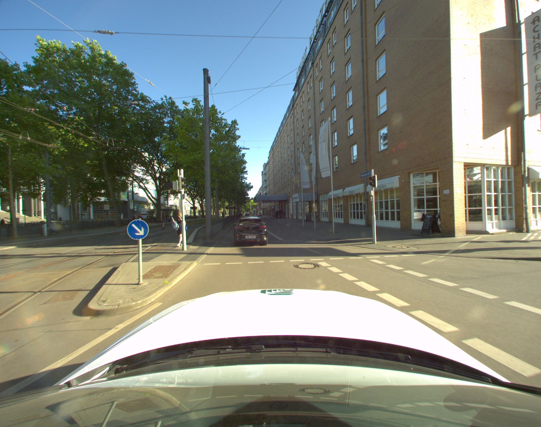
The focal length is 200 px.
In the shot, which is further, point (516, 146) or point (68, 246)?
point (516, 146)

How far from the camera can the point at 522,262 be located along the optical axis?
6.07 metres

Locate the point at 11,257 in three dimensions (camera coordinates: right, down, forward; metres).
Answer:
(-10.53, 1.79, 8.10)

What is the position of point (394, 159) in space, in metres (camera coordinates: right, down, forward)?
(8.53, -3.68, 14.38)

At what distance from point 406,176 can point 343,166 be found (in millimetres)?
8450

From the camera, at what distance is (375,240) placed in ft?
32.6

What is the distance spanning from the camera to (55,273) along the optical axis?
5496 millimetres

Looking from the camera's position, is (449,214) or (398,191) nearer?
(449,214)

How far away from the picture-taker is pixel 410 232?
12.6 meters

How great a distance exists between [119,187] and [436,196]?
183 feet

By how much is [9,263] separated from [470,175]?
21.3m

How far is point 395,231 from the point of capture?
13.1 metres

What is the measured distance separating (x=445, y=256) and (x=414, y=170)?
766cm

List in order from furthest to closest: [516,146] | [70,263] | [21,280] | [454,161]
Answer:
[516,146], [454,161], [70,263], [21,280]

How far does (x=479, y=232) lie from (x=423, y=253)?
7121mm

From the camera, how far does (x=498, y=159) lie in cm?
1134

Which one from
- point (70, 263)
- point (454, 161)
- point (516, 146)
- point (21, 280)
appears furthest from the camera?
point (516, 146)

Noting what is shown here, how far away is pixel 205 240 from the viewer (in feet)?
38.5

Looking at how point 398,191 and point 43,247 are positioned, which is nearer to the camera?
point 43,247

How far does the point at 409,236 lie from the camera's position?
1111cm

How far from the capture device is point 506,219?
11.9 meters

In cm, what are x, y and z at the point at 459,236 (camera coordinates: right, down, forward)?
(944, 124, 1034)

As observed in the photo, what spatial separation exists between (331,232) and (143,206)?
8344 cm
